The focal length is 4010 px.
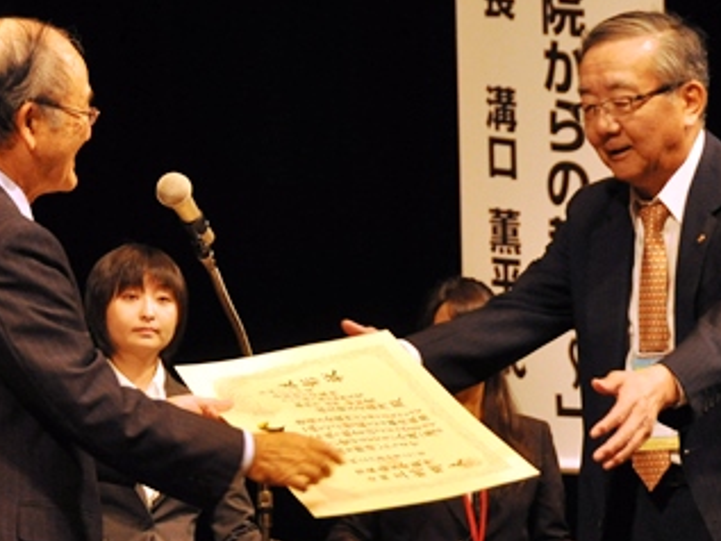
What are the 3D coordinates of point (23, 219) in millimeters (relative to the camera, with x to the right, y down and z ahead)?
(-489, -74, 5837)

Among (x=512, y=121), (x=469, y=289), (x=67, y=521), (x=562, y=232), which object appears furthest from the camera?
(x=512, y=121)

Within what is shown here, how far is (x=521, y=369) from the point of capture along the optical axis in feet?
35.8

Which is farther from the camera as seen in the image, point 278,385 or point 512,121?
point 512,121

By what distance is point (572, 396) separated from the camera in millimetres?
11018

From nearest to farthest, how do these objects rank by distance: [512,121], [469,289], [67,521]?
[67,521]
[469,289]
[512,121]

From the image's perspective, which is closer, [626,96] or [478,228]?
[626,96]

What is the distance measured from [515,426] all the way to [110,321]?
3.20 ft

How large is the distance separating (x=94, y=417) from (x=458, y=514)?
348 centimetres

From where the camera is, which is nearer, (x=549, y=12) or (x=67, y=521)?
(x=67, y=521)

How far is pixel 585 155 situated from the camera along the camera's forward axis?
1112 cm

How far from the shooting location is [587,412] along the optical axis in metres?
6.51

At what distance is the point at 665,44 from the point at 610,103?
0.13 metres

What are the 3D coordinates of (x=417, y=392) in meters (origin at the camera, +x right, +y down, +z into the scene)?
(0.09, 0.19, 6.40)

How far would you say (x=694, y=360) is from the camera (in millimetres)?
5824

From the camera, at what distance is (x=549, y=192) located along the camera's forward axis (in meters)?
11.0

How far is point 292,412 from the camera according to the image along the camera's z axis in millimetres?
6374

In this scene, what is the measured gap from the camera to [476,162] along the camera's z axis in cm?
1092

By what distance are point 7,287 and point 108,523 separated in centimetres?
313

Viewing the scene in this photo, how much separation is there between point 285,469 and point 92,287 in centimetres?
313

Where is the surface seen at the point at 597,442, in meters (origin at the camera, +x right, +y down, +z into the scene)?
(0.38, 0.27, 6.38)

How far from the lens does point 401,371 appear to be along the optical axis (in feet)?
21.0

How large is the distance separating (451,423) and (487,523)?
2.75 meters
